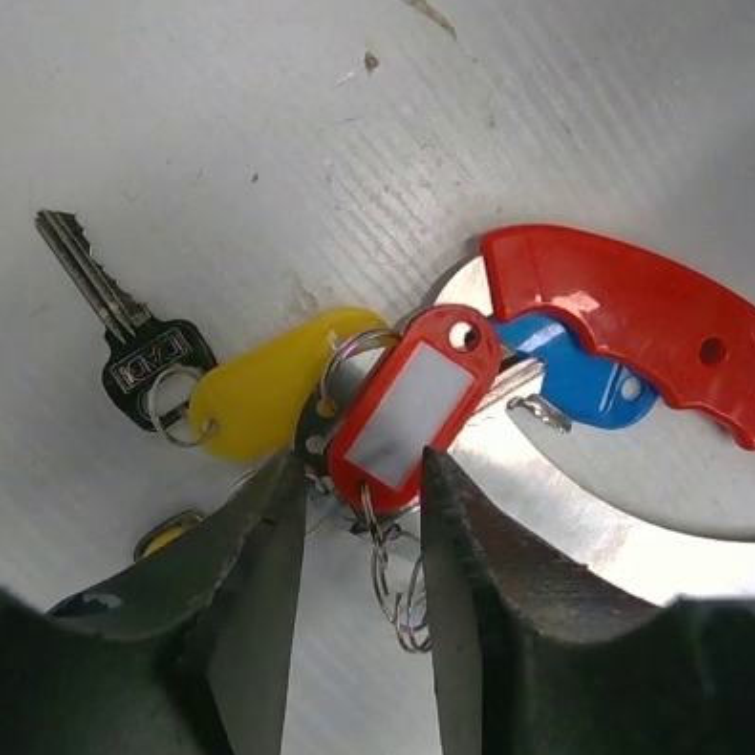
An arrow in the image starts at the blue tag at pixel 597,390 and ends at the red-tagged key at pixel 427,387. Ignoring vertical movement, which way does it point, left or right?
Left.
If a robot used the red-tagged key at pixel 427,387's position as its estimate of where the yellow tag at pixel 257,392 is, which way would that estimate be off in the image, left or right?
Right.
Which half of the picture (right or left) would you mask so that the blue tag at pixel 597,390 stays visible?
Left.
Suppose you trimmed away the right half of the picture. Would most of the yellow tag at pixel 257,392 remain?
Yes.
